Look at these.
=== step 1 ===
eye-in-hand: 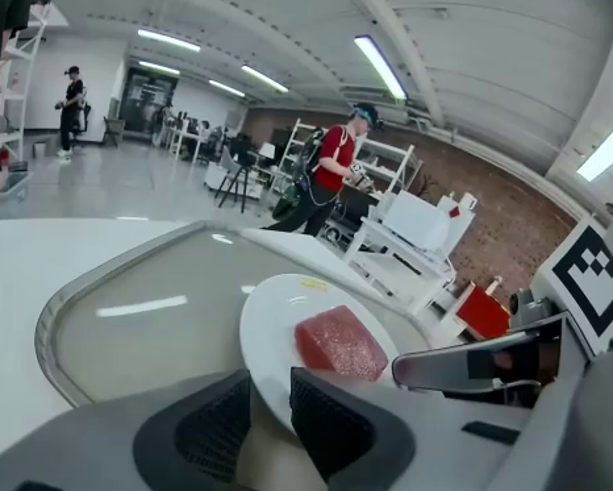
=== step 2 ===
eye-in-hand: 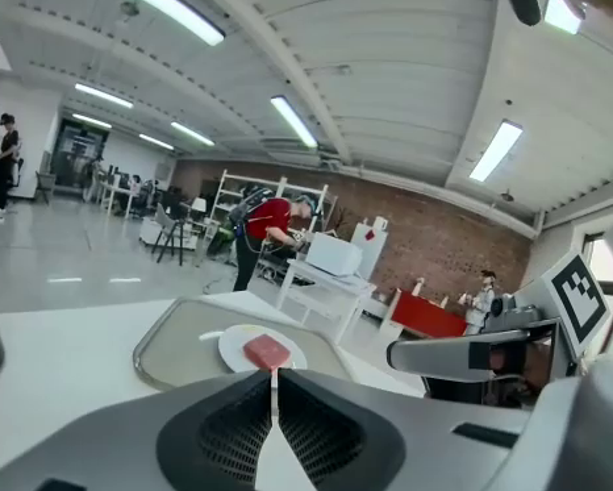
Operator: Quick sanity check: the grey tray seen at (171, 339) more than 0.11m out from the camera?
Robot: Yes
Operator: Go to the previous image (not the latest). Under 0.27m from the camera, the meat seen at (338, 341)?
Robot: Yes
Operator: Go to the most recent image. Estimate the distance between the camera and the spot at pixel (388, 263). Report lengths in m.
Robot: 3.64m
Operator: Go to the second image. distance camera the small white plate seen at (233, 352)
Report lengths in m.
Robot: 0.27m
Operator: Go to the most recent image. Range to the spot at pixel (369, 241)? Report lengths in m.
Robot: 3.30m
